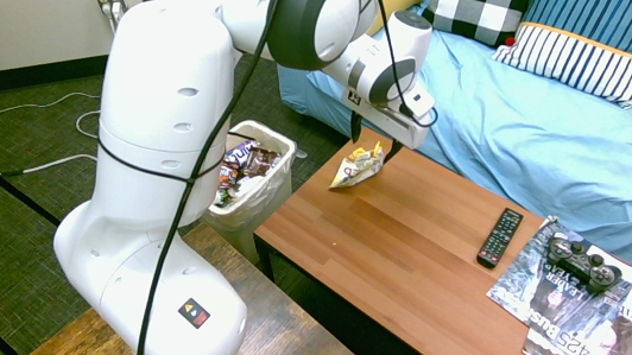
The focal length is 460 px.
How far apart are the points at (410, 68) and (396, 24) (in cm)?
7.7
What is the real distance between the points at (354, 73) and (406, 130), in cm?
20.6
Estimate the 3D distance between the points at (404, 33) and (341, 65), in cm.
11.6
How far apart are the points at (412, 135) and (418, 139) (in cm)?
1.4
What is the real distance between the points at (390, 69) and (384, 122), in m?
0.211
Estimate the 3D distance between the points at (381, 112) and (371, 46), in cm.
19.7
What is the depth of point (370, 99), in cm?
77.0
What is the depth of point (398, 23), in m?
0.768
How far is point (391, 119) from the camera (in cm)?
92.3
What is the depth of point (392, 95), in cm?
78.2
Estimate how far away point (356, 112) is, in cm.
99.0
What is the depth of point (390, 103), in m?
0.874
